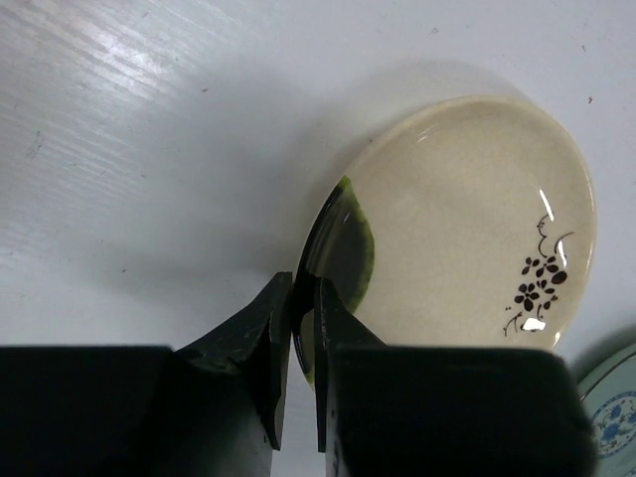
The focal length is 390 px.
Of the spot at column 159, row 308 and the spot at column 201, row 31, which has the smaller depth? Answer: the spot at column 201, row 31
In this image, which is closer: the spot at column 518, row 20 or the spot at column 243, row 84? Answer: the spot at column 243, row 84
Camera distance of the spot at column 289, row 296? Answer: around 5.6 in
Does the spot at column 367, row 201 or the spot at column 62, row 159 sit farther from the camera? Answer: the spot at column 367, row 201
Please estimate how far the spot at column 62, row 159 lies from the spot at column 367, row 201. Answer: around 4.4 in
